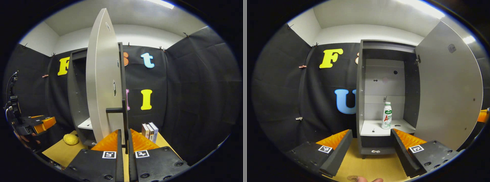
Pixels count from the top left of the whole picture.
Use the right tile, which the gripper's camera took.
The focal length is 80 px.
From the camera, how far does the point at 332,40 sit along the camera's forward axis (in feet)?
2.873

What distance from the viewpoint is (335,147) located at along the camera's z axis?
0.074 m

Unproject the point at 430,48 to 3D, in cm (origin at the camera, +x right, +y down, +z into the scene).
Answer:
(31.3, -24.7, 26.7)

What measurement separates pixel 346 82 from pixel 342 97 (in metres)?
0.191

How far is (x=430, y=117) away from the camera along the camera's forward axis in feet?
0.925

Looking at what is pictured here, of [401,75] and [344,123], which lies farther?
[344,123]

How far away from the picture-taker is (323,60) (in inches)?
32.76

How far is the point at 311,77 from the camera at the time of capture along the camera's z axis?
0.795 meters

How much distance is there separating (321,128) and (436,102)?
44.08 inches

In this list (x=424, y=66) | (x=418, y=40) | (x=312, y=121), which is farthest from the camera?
(x=418, y=40)

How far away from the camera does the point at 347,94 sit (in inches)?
32.98

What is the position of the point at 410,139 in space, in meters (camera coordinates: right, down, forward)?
(0.061, 0.082, 0.088)

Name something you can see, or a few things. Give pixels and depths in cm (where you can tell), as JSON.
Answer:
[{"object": "white bottle", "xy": [386, 115], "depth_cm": 47.4}, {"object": "grey cabinet", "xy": [361, 100]}, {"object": "round coaster", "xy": [352, 178]}]

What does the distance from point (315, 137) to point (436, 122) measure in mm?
1278

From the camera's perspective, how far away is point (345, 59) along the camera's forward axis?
872 millimetres

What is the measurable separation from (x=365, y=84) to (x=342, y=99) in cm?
33.5

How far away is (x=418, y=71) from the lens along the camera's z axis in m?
0.435

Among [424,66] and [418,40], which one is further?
[418,40]
